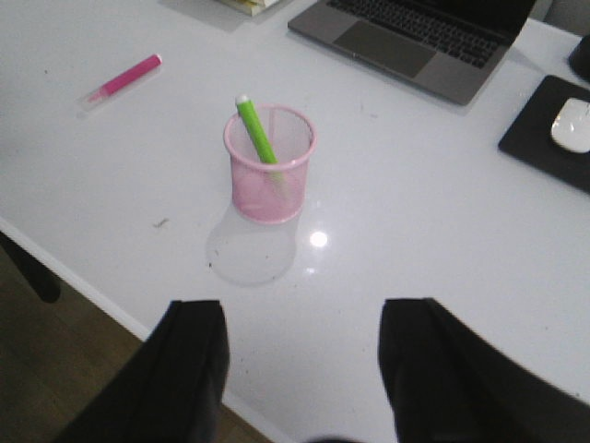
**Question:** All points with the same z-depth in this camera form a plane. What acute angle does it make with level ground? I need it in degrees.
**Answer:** about 35°

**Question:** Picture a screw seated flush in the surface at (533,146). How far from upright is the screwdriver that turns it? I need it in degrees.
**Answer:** about 0°

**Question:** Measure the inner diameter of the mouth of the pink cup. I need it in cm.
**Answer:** about 8.0 cm

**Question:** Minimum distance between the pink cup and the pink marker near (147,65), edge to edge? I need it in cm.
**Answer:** about 22.6 cm

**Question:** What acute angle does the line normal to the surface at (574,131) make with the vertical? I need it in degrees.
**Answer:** about 12°

